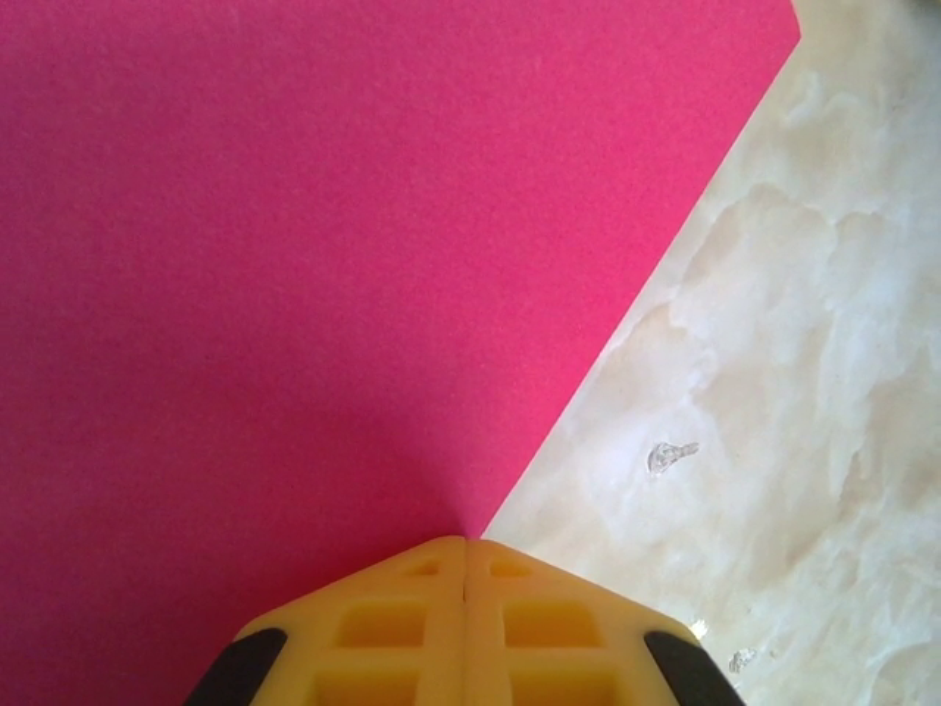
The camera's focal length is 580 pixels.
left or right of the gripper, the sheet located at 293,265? Left.
